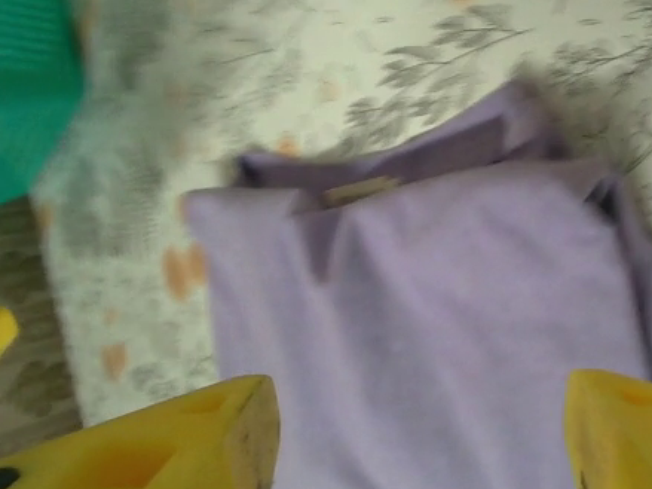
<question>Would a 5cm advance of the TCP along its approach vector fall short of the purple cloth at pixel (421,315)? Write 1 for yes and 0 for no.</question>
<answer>1</answer>
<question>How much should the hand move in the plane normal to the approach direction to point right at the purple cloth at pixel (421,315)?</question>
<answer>0.2cm right and 6.3cm down</answer>
